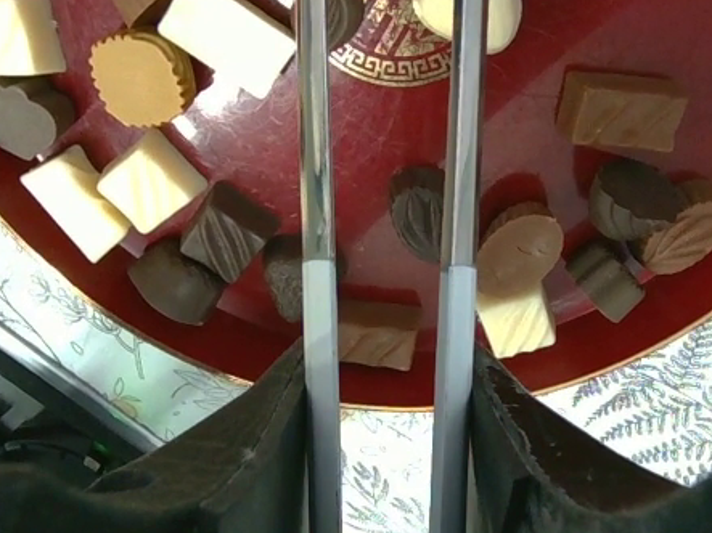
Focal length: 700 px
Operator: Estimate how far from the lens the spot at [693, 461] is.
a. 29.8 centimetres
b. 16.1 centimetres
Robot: a.
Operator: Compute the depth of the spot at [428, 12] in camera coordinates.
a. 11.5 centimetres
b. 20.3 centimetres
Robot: b.
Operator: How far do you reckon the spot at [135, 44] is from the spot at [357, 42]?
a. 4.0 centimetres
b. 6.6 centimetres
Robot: b.
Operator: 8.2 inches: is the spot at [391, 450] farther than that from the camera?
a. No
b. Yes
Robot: b.
